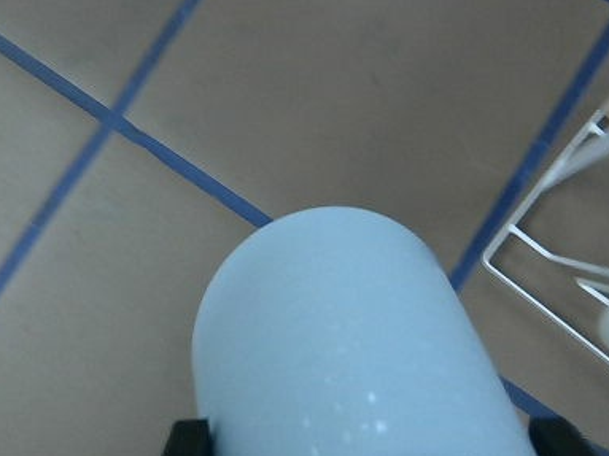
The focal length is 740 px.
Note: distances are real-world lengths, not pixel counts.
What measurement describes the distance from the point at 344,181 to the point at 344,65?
75 millimetres

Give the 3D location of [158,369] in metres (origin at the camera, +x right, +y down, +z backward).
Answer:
(-0.091, 0.088, -0.467)

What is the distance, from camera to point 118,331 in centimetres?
47.2

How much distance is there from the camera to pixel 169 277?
471 mm

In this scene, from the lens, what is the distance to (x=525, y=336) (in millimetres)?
444

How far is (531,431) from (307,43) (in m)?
0.360

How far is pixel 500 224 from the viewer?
45.0 centimetres

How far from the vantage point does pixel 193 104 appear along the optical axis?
47.8 centimetres

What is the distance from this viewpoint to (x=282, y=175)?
1.535 feet

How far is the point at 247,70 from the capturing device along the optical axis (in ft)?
1.560

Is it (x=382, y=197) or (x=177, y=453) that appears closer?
(x=177, y=453)

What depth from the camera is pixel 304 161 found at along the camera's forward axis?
0.467 metres

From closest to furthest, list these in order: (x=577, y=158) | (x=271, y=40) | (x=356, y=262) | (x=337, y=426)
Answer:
(x=337, y=426) → (x=356, y=262) → (x=577, y=158) → (x=271, y=40)

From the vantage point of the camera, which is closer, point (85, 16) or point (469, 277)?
point (469, 277)

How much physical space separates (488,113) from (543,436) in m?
0.337

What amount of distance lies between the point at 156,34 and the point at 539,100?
0.822ft

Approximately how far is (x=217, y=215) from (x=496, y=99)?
7.49 inches

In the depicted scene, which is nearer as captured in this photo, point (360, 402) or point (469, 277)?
point (360, 402)

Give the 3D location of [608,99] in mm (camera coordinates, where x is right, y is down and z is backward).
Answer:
(187, -79, -448)

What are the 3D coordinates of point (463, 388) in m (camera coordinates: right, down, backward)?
(0.029, 0.029, -0.134)

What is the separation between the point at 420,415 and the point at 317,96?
36.3 cm

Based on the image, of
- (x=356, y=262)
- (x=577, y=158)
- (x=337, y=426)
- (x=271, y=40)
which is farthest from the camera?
(x=271, y=40)

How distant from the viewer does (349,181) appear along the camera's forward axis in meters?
0.463
